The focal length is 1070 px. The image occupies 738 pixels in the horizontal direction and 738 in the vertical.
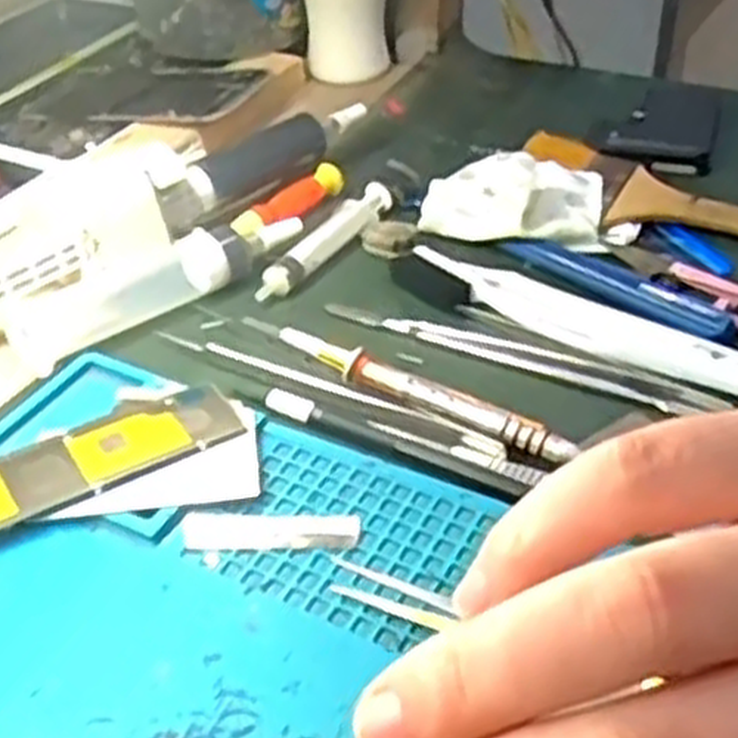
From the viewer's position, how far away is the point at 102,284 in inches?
17.95

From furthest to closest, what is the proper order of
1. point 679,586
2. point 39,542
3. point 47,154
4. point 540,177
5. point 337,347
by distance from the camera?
point 47,154 > point 540,177 > point 337,347 > point 39,542 > point 679,586

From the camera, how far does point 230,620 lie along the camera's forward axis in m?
0.326

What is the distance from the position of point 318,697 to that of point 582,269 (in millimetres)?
234

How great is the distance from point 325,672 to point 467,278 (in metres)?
0.202

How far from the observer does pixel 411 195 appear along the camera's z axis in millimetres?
512

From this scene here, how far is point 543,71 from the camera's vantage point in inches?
25.07

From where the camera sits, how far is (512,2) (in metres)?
0.612

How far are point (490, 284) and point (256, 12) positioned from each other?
270mm

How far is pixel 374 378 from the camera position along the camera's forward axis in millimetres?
396

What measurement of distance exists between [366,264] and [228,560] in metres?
0.176

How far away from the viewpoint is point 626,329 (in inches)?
16.80

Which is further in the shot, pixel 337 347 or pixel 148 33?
pixel 148 33

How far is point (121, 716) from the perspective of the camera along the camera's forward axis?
300mm

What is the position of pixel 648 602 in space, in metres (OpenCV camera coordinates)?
(0.038, 0.032, 0.148)

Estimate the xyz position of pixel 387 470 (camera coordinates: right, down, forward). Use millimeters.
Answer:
(6, 35, 375)

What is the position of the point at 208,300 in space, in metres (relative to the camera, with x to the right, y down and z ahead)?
(-0.069, -0.030, 0.456)

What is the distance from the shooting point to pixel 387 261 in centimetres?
47.3

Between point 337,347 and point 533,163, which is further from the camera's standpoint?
point 533,163

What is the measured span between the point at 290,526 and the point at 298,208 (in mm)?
216

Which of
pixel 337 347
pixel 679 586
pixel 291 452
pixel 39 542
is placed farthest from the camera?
pixel 337 347

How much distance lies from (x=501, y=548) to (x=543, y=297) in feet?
0.888

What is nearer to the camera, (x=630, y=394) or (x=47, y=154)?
(x=630, y=394)
